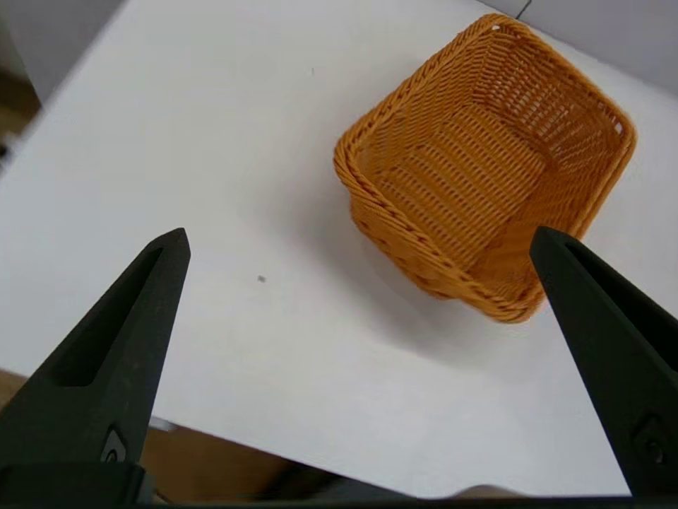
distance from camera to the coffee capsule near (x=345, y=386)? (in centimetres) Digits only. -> not in frame
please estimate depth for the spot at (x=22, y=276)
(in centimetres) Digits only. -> 32.2
